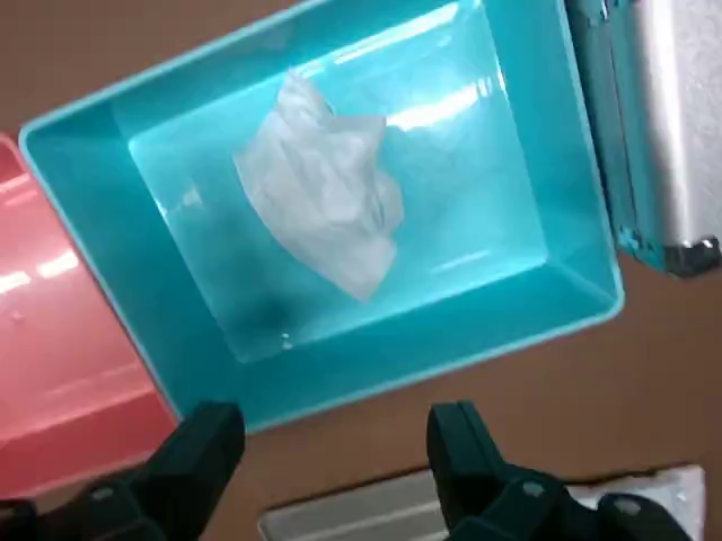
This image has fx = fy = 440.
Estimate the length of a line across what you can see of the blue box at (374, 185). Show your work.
Actual size ≈ 32.0 cm
Endpoints: (96, 274), (587, 119)
Size in pixels = √((587 - 96)² + (274 - 119)²) = 515 px
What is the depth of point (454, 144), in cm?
34.7
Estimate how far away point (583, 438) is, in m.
0.432
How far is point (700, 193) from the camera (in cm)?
20.7
